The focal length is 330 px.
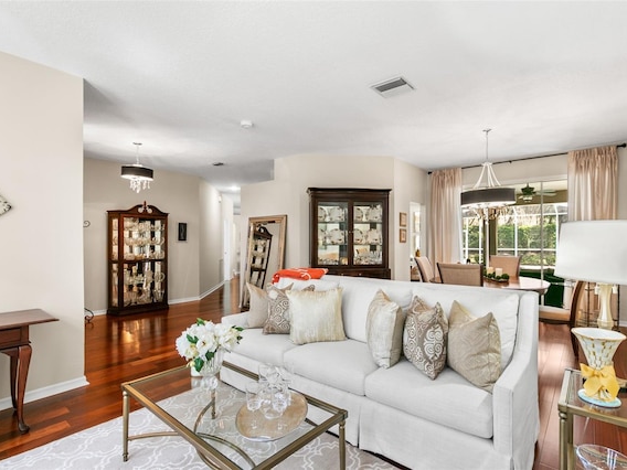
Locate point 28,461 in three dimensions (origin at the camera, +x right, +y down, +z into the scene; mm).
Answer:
(-1648, 1314, 2012)

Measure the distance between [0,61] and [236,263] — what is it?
34.6ft

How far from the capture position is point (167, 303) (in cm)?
639

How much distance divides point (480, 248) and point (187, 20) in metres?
5.91

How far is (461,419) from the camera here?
1640 millimetres

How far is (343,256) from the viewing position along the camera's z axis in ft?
17.1

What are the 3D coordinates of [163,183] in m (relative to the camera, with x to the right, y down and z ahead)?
(-2.88, -0.99, 6.60)

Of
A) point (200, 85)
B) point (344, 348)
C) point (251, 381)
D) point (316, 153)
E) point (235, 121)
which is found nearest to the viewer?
point (251, 381)

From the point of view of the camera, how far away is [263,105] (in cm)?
342

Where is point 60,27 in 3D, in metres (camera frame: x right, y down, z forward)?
(-1.63, -1.35, 2.24)

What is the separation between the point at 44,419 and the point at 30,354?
0.52 metres

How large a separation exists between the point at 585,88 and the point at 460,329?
2.67 m

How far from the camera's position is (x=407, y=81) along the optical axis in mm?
2845

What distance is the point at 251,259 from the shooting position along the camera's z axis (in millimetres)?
6048

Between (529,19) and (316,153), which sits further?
(316,153)

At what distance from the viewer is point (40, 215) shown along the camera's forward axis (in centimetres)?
276

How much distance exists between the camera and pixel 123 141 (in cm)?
473

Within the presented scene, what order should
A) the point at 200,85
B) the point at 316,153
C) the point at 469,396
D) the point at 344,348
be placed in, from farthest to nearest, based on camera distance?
1. the point at 316,153
2. the point at 200,85
3. the point at 344,348
4. the point at 469,396

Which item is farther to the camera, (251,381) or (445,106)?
(445,106)

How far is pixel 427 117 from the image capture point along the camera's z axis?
12.1 feet

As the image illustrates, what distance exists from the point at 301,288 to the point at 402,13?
218 centimetres

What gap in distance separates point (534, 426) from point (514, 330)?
1.91ft

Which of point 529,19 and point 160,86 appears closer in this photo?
point 529,19
